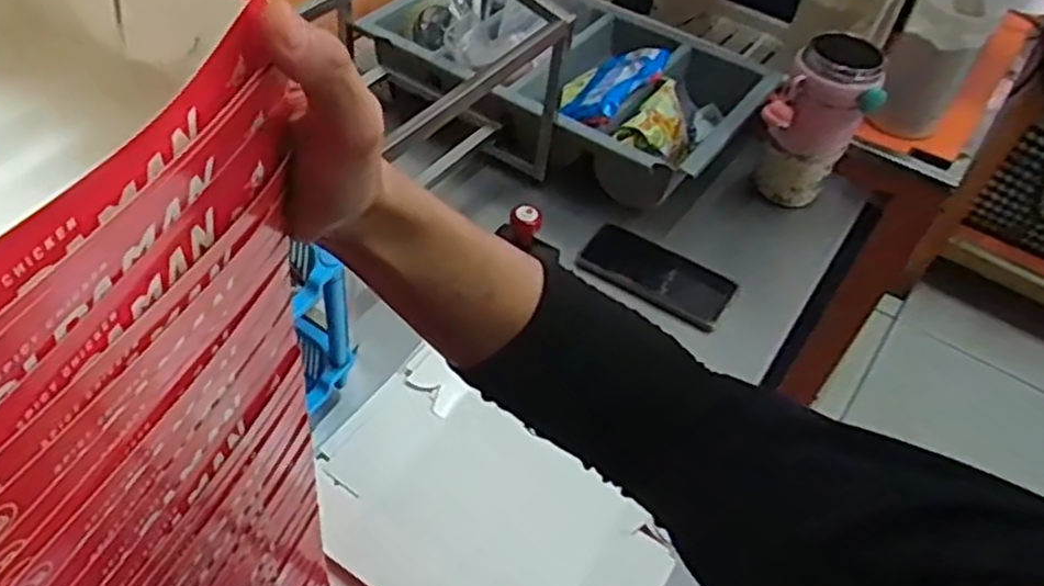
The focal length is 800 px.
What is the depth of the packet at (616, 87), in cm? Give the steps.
Opposite edges: (576, 120), (654, 47)
Actual size ≈ 13.4 cm
Size in the image = √((654 - 576)² + (120 - 47)²) = 107 px
Depth = focal length × actual size / size in the image = 800 × 13.4 / 107 = 100.2 cm
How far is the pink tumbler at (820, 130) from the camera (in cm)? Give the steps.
Opposite edges: (867, 40), (758, 192)
Actual size ≈ 21.7 cm
Size in the image = √((867 - 758)² + (192 - 40)²) = 187 px
Depth = focal length × actual size / size in the image = 800 × 21.7 / 187 = 92.8 cm
